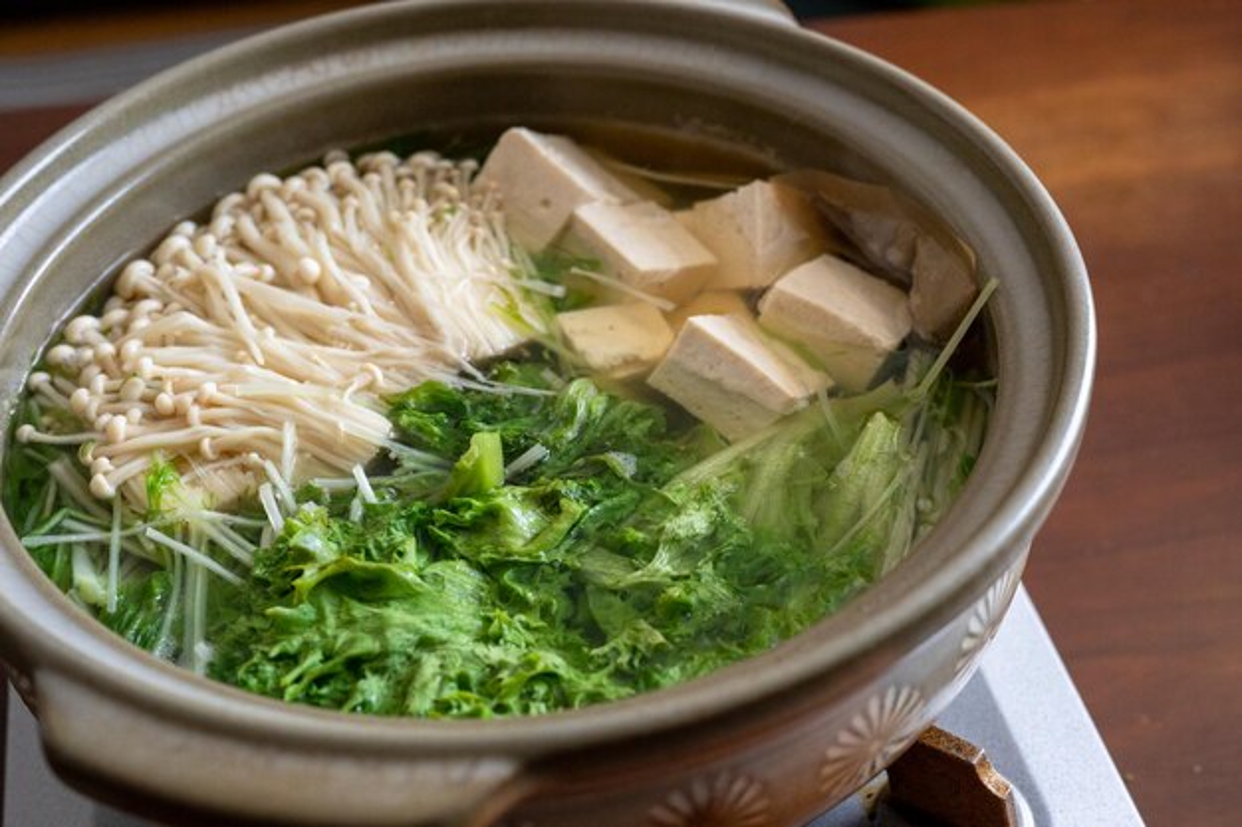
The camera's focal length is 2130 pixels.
Q: the tofu @ 729,375, width
[A] 14.7 centimetres
[B] 3.1 centimetres
[C] 6.7 centimetres
[D] 1.4 centimetres
A: B
